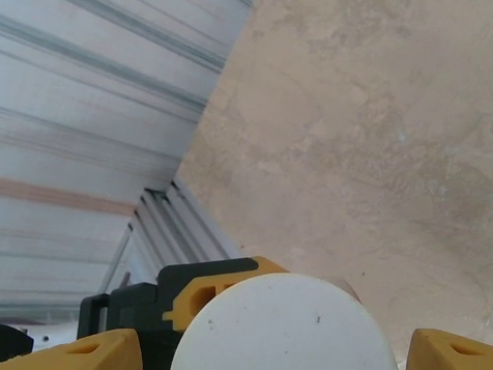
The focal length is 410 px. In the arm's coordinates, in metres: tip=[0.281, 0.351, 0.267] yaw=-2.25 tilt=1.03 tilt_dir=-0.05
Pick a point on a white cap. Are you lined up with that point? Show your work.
White cap: pixel (285, 363)
Going straight down, the gripper lands at: (275, 347)
Error right in the image ~ 0.013 m
Error up in the image ~ -0.001 m
Image right, in the arm's axes = (cos(yaw), sin(yaw)) = (cos(-2.25), sin(-2.25)) = (-0.628, -0.778)
Image up, in the arm's axes = (-sin(yaw), cos(yaw)) = (0.778, -0.628)
Move = error right * image right + error up * image up = 0.013 * (-0.628, -0.778) + (-0.001) * (0.778, -0.628) = (-0.009, -0.009) m
Target = tip + move = (0.281, 0.351) + (-0.009, -0.009) = (0.272, 0.342) m
Length of the move = sqrt((-0.009)**2 + (-0.009)**2) = 0.013 m
Lined up (within 0.02 m)? 0.013 < 0.02, so yes
